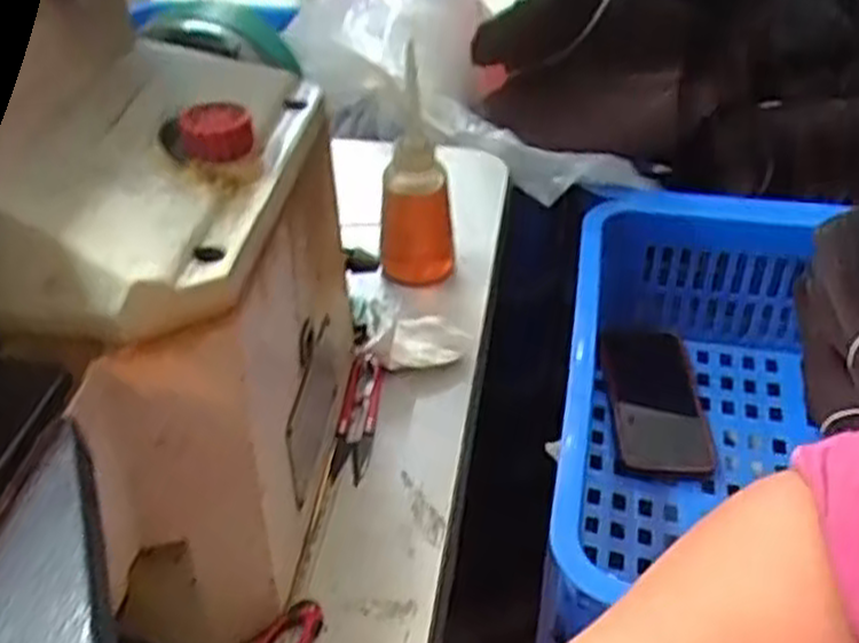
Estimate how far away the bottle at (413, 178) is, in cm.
61.2
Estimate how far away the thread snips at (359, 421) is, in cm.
54.3
